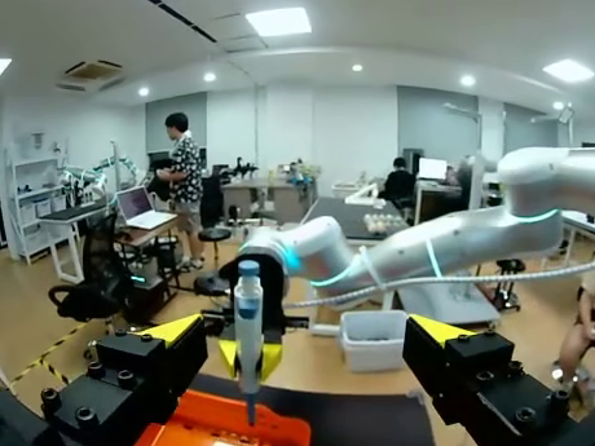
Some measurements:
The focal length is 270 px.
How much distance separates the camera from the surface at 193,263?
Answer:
2.79 m
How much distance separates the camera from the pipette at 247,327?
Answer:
0.23 m
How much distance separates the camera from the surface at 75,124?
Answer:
3.44 m
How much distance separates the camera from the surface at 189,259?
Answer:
2.89 m
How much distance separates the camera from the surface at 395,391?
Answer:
1.25 m
